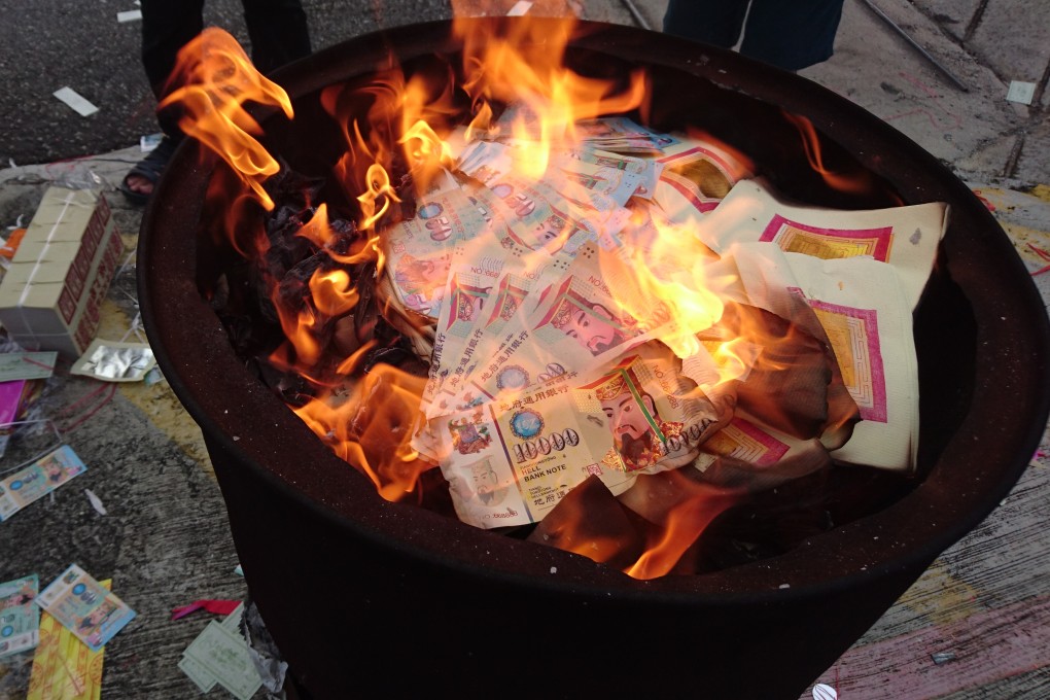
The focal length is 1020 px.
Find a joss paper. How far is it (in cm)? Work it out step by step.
Position in the image: (85, 606)
Opposite edges: (50, 584), (119, 630)
Size in the image = sqrt((119 - 50)^2 + (630 - 584)^2) = 83 px
True size ≈ 10.7 cm
Depth = focal length * true size / size in the image = 1020 * 10.7 / 83 = 131.5 cm
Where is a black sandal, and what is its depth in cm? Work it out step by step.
Position in the image: (149, 170)
Opposite edges: (128, 200), (171, 140)
Size in the image = sqrt((171 - 128)^2 + (200 - 140)^2) = 74 px
True size ≈ 13.2 cm
Depth = focal length * true size / size in the image = 1020 * 13.2 / 74 = 181.9 cm
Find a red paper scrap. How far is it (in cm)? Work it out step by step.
Position in the image: (206, 605)
Opposite edges: (171, 611), (240, 603)
Size in the image = sqrt((240 - 171)^2 + (611 - 603)^2) = 69 px
True size ≈ 9.0 cm
Depth = focal length * true size / size in the image = 1020 * 9.0 / 69 = 133.0 cm
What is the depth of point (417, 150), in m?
1.239
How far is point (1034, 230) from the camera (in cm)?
181.9
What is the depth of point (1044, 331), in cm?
100.8
